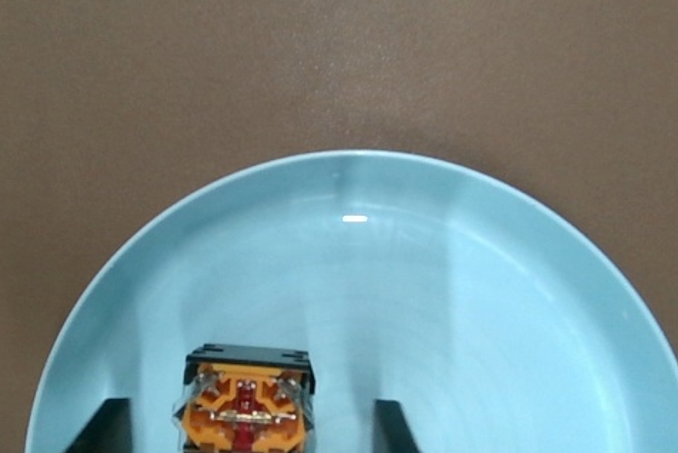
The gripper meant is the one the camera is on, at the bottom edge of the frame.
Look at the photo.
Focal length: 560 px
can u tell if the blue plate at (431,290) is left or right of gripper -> right
